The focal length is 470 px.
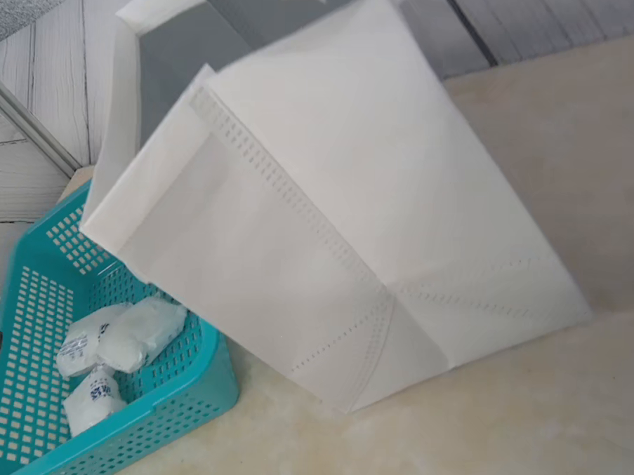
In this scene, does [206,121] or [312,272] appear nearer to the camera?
[206,121]

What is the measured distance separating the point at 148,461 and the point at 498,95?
1.453 feet

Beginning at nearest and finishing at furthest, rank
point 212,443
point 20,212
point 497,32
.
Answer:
point 212,443 → point 497,32 → point 20,212

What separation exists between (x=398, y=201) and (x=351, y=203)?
0.073 feet

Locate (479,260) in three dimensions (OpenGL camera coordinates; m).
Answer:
(0.081, -0.012, -0.286)

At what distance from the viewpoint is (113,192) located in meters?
0.193

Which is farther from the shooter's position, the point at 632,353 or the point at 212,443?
the point at 212,443

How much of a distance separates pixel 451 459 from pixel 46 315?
17.04 inches

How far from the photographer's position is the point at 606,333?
342 mm

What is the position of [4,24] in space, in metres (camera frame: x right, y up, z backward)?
(-0.477, 0.308, -0.628)

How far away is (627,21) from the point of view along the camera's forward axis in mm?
476

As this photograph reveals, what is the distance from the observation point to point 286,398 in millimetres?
392

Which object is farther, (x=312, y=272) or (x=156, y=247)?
(x=312, y=272)

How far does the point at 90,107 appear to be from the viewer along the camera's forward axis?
0.717 meters

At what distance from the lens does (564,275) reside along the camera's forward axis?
0.312 metres

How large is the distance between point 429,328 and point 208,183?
0.172 metres

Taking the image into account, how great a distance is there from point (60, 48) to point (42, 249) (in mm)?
308

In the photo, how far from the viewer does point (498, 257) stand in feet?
0.944

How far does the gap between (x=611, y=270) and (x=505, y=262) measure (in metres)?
0.109

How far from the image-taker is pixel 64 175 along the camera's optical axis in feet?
2.692

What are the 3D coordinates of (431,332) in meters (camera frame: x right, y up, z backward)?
(0.064, -0.054, -0.320)

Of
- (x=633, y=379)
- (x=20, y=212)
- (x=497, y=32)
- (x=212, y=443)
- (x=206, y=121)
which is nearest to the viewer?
(x=206, y=121)

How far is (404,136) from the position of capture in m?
0.220
